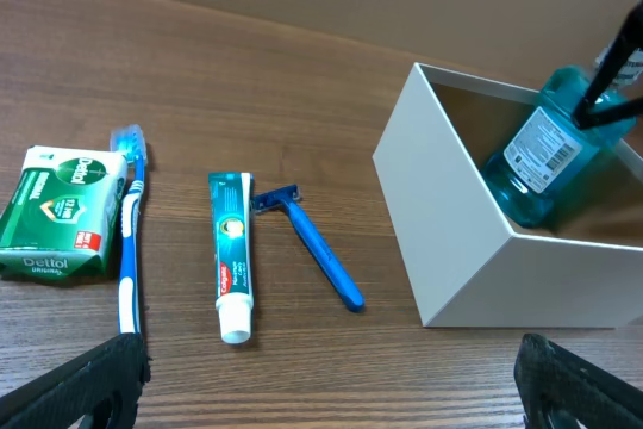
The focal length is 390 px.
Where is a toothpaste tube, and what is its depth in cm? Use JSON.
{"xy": [230, 185], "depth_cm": 28.8}
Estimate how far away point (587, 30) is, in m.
0.627
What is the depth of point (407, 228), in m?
0.299
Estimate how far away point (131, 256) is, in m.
0.229
